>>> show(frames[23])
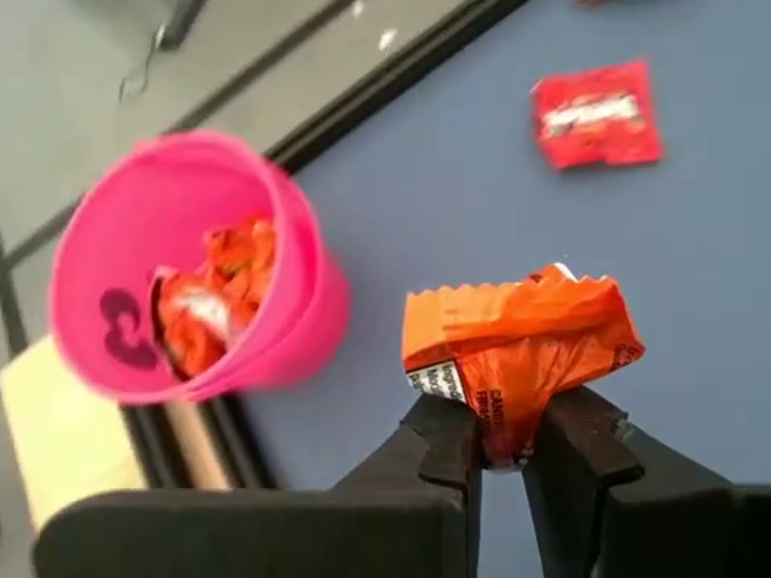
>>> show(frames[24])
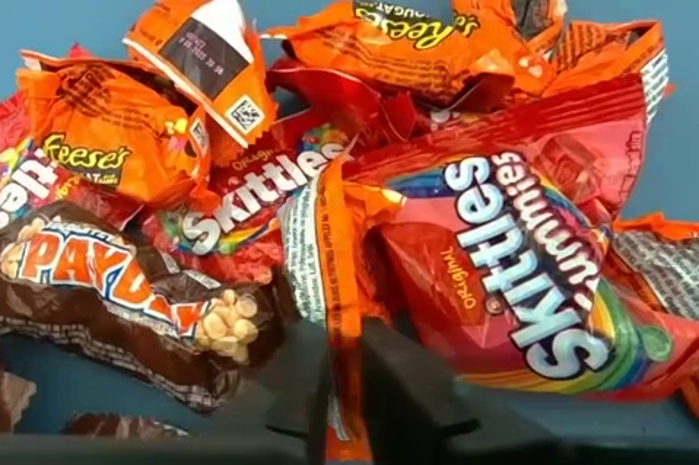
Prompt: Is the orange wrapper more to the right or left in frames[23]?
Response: right

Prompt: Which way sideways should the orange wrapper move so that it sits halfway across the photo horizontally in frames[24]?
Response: right

